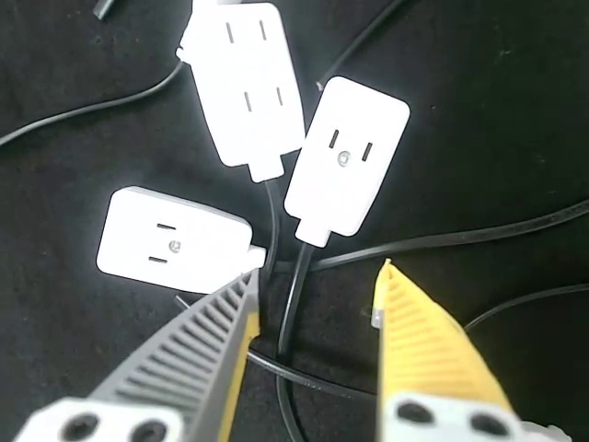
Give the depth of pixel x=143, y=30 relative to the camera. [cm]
15.4

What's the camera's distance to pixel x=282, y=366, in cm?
16.1

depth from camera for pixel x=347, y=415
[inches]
6.7

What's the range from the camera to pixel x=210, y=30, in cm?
13.0

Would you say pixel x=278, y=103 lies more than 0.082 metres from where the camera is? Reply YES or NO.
YES

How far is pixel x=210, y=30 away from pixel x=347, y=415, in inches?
6.0

